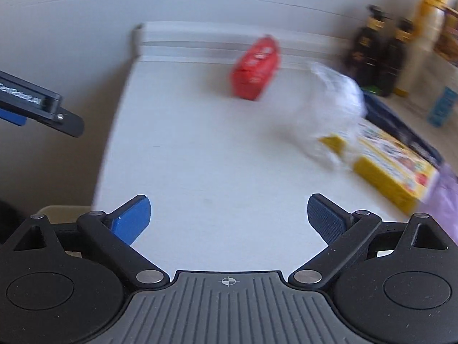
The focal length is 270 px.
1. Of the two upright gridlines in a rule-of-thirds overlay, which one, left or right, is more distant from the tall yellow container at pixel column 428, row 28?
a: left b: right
a
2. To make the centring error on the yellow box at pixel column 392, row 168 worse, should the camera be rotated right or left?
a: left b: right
a
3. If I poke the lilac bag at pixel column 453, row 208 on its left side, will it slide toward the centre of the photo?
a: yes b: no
b
